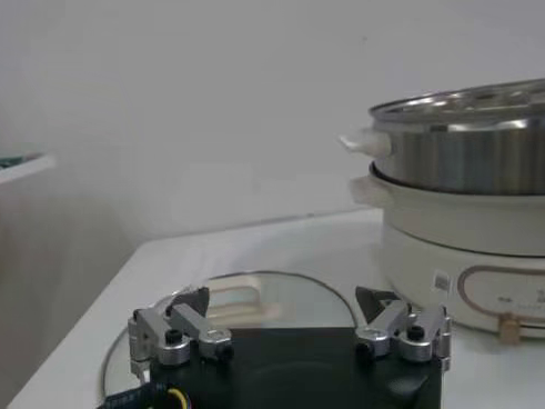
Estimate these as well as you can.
Which is the more faraway one, the spot at pixel (262,55) or the spot at pixel (466,96)?
=> the spot at pixel (262,55)
Estimate the true distance between the spot at pixel (262,55) and the spot at pixel (80,163). Use inches.
=> 16.5 inches
For this image, determine the depth of the spot at pixel (42,331). Use inches.
=> 32.9 inches
In three-dimensional space, how far apart are the spot at pixel (145,35) and the spot at pixel (234,268) (inches)?
=> 17.7 inches
Along the viewing direction, how far away is the spot at pixel (80,163) (inches)?
=> 28.5 inches
Looking at this photo, what's the depth of the spot at pixel (440,275) (inches)?
=> 14.4 inches
What's the camera's distance to the spot at pixel (145,35) (inches)?
=> 25.9 inches
From the spot at pixel (42,331), how far is the spot at pixel (440,275) (inches)?
=> 34.6 inches
